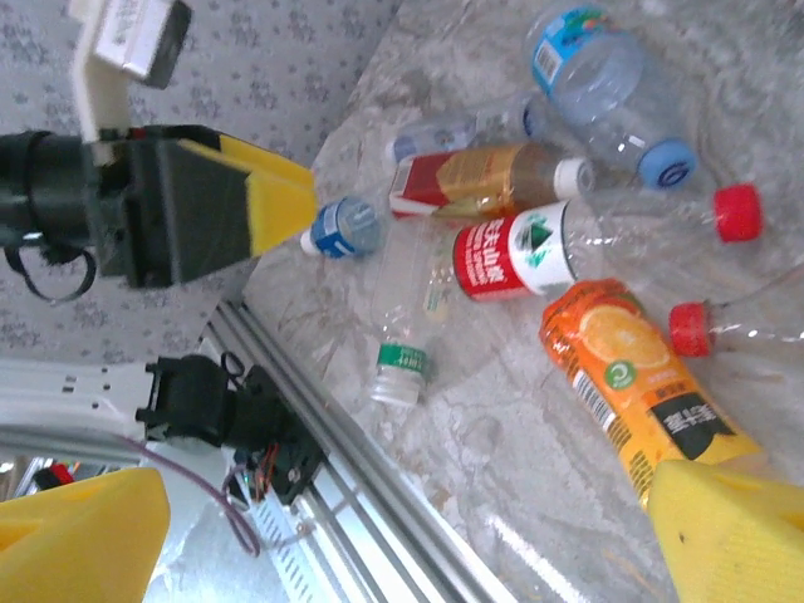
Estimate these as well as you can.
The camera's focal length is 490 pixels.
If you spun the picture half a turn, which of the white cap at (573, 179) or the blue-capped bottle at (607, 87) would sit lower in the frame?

the blue-capped bottle

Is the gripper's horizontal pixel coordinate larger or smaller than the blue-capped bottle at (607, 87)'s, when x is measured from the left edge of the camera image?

smaller

